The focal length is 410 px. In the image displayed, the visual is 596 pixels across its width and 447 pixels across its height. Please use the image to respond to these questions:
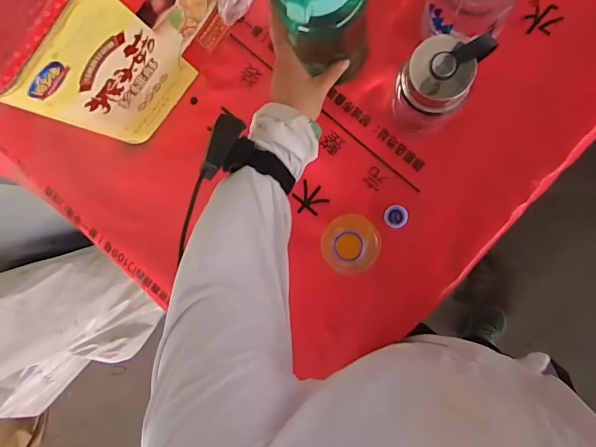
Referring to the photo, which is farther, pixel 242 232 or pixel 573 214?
pixel 573 214

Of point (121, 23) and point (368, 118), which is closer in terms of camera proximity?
point (121, 23)

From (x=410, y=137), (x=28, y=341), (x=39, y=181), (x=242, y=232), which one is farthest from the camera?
(x=28, y=341)

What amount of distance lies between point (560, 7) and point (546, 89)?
108 millimetres

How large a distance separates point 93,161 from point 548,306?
1532 millimetres

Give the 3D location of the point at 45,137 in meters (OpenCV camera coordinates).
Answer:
(-0.413, -0.141, 0.690)

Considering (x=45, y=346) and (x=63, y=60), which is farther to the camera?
(x=45, y=346)

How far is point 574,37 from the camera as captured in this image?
1.780 feet

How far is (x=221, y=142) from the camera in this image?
0.438 meters

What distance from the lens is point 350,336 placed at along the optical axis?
0.575m

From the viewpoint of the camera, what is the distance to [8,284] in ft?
3.376

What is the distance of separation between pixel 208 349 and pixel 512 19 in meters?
0.573

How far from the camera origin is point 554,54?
1.824 feet

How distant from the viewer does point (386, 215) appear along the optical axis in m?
0.581

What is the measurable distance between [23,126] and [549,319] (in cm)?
165.3

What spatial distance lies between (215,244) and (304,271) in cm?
23.0

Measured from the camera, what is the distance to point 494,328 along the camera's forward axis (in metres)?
1.290

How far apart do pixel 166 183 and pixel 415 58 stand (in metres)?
0.415

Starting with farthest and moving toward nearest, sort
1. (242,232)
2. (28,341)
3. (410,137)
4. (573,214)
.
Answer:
(573,214), (28,341), (410,137), (242,232)

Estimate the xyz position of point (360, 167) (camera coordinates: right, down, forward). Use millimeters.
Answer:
(91, -80, 591)

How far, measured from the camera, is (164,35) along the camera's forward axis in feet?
1.642

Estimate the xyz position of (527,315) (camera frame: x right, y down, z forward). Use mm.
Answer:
(869, 349, 1529)

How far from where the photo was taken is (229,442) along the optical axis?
24.8 centimetres
